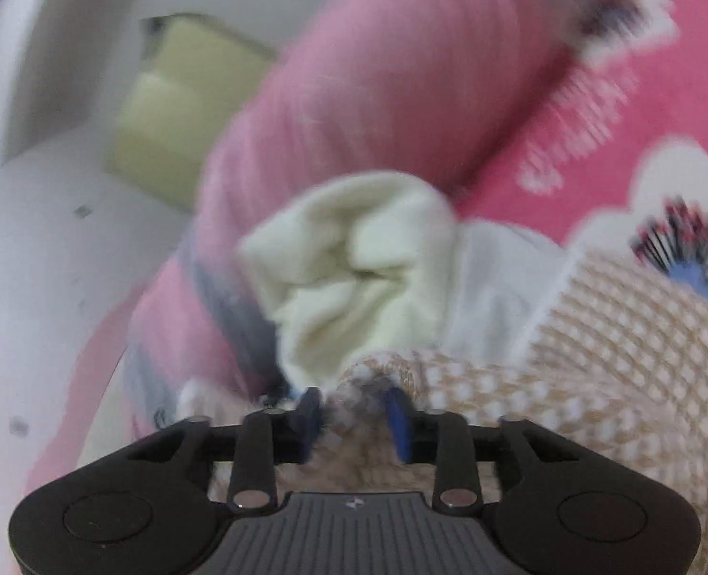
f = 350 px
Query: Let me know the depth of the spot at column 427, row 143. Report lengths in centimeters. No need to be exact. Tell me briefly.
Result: Approximately 36 centimetres.
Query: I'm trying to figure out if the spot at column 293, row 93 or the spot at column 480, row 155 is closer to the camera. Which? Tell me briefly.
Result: The spot at column 293, row 93 is in front.
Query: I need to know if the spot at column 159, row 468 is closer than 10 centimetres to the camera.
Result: Yes
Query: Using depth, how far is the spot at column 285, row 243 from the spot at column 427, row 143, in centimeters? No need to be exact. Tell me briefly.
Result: Estimated: 19 centimetres.
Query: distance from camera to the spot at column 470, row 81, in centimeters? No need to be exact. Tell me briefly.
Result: Close to 32 centimetres.
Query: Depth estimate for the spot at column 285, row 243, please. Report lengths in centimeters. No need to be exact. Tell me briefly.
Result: I'd estimate 32 centimetres.
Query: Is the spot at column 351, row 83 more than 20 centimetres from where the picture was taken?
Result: Yes
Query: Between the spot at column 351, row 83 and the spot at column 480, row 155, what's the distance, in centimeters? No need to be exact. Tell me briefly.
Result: approx 18 centimetres
